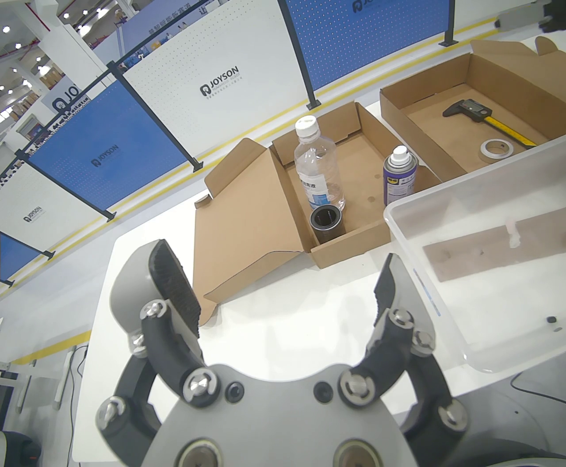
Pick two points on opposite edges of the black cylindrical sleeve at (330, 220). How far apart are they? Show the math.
Actual span ≈ 5.0 cm
Endpoints: (312, 229), (342, 215)
Apparent span = √((342 - 312)² + (229 - 215)²) = 33 px
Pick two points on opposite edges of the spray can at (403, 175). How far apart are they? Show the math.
Actual span ≈ 4.4 cm
Endpoints: (383, 175), (415, 175)
Apparent span = 415 - 383 = 32 px
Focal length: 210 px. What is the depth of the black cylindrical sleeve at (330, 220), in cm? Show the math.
Depth = focal length × actual span / apparent span = 210 × 5.0 / 33 = 31.8 cm
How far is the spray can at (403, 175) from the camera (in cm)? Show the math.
Depth = focal length × actual span / apparent span = 210 × 4.4 / 32 = 28.9 cm
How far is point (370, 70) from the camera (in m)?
2.028
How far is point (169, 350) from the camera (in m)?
0.073
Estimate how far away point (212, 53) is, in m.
1.753
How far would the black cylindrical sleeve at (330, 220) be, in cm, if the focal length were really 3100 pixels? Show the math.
Depth = focal length × actual span / apparent span = 3100 × 5.0 / 33 = 469.7 cm
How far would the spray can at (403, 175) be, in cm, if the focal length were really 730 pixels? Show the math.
Depth = focal length × actual span / apparent span = 730 × 4.4 / 32 = 100.4 cm
